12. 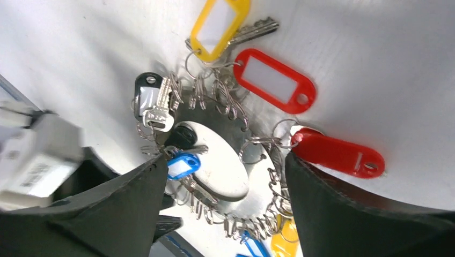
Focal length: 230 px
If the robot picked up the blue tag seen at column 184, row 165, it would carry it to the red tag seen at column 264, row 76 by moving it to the right in the frame.
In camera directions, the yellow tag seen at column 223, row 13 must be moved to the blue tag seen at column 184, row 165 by 1.5 in to the left, 3.7 in down and 3.8 in forward.
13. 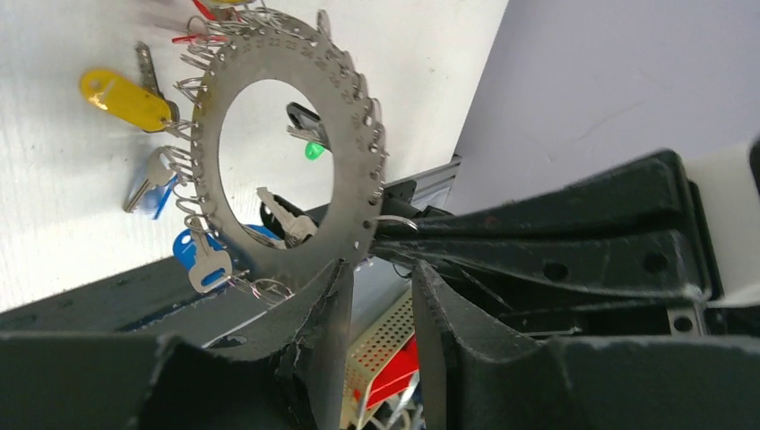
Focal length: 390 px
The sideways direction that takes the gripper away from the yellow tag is right.
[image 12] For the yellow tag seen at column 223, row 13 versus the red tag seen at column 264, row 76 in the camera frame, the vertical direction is up.
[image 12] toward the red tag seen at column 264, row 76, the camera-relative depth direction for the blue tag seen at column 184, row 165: closer
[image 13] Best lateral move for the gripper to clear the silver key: right.
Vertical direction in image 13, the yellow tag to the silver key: down.
